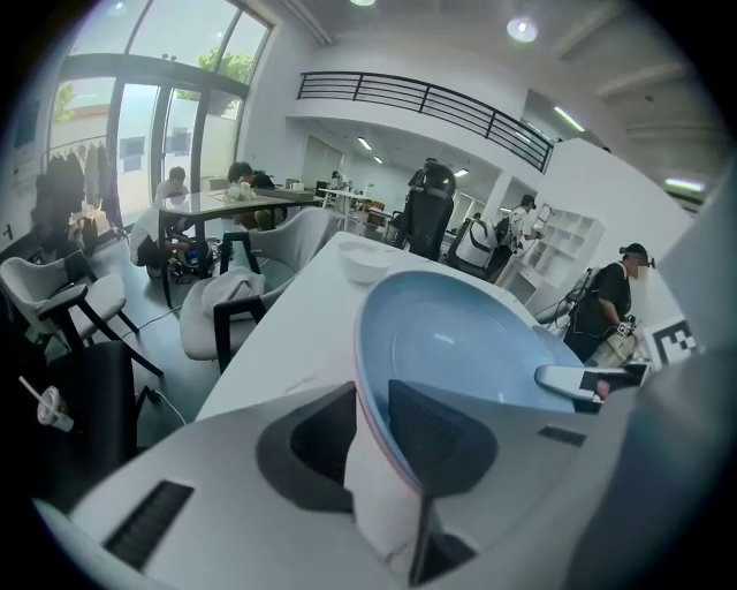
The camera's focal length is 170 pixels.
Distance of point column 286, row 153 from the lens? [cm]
Looks like 363.0 cm.
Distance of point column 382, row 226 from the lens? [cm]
Looks like 410.7 cm.
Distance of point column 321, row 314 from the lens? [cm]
Looks like 21.3 cm.
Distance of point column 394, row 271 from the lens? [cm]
Looks like 38.9 cm.
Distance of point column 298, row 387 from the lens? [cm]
Looks like 13.4 cm.
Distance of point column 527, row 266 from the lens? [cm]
Looks like 212.2 cm.
